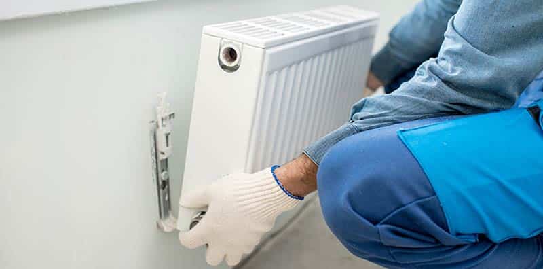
What's the distance to the radiator panel seen at (273, 90) from the camera position? about 4 feet
how far between the radiator top grille seen at (290, 26) and the metal wall bracket seen at (162, 163) about 1 foot
Actual length of the radiator side panel seen at (220, 118), please. about 1 foot
check: width of the radiator side panel seen at (220, 118) < 0.2 feet? no
